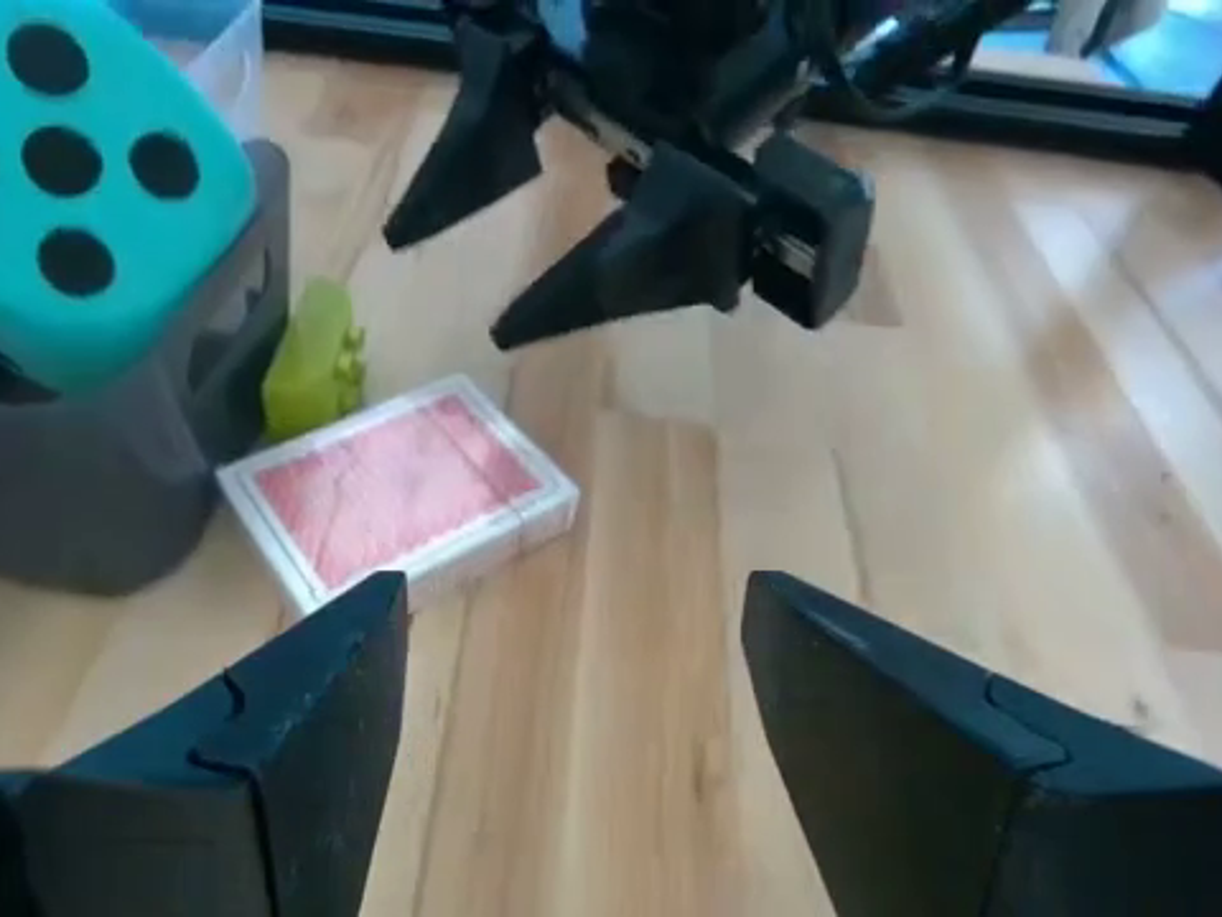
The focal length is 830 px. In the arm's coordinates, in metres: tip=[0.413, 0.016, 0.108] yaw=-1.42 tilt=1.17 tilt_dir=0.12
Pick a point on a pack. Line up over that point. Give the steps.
Pack: pixel (400, 492)
Where the gripper would land: below the image
Error right in the image ≈ -0.039 m
Error up in the image ≈ 0.111 m
Image right, in the arm's axes = (cos(yaw), sin(yaw)) = (cos(-1.42), sin(-1.42)) = (0.150, -0.989)
Image up, in the arm's axes = (-sin(yaw), cos(yaw)) = (0.989, 0.150)
Move = error right · image right + error up · image up = -0.039 · (0.150, -0.989) + 0.111 · (0.989, 0.150) = (0.104, 0.055) m
Target = tip + move = (0.413, 0.016) + (0.104, 0.055) = (0.517, 0.071) m
Distance to move = √(0.104² + 0.055²) = 0.118 m
Already lined up (within 0.02 m)? 0.118 ≥ 0.02, so no
